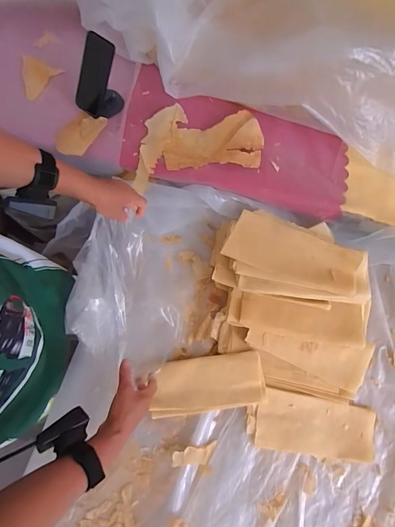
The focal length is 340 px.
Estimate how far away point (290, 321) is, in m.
0.73
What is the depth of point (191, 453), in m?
0.71
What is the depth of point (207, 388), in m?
0.75
